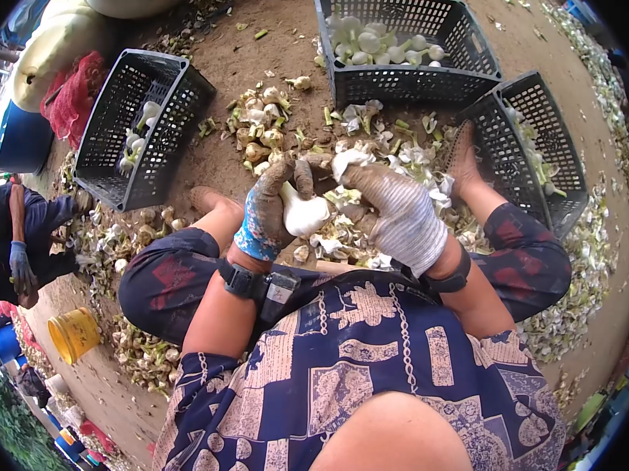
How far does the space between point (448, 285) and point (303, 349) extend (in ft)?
0.576

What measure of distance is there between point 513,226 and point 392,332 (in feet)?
1.305

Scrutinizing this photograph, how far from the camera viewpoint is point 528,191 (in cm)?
43.0

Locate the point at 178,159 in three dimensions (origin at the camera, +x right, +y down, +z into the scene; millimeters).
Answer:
(-431, -246, 655)

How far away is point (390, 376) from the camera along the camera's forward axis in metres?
0.193

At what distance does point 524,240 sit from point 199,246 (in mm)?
657

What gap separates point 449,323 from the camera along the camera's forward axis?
0.769ft

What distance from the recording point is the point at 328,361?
0.691 feet

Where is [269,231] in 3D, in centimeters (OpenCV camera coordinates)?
(-5.0, -0.4, 26.8)

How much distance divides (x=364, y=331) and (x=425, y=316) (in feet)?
0.261

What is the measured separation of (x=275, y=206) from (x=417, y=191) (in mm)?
148

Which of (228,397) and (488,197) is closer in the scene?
(228,397)

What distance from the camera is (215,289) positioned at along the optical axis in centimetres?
28.2

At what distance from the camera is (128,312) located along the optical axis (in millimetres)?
264

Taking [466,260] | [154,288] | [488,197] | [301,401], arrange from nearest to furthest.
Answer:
[301,401] → [466,260] → [154,288] → [488,197]

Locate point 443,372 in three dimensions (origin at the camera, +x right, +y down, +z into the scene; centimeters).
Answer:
(12.3, 12.9, 17.7)

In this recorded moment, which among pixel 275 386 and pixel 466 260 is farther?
pixel 466 260

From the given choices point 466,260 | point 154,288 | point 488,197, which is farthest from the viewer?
point 488,197

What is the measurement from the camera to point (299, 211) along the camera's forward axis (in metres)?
0.258

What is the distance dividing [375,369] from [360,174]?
192 mm

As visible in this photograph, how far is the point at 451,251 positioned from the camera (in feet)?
0.780

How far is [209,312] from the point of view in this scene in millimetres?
273

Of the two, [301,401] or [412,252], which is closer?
[301,401]
